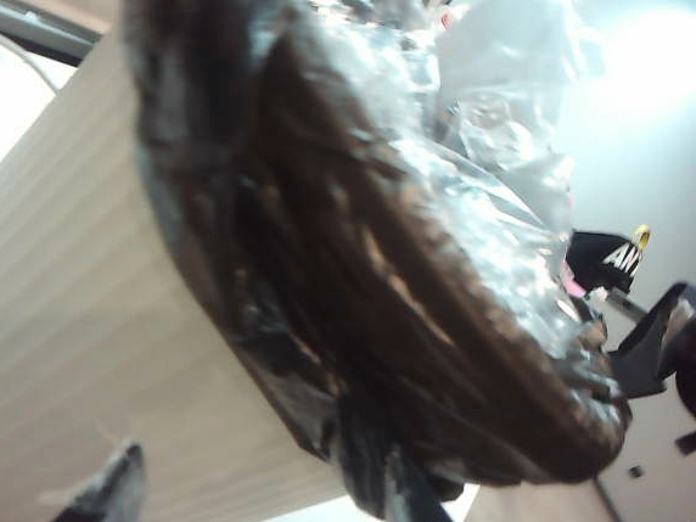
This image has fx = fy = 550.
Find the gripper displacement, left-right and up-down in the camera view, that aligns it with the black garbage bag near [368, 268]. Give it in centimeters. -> right by 1.9 and up by 2.3
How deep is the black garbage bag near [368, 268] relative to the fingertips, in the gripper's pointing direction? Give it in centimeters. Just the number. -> 2.7
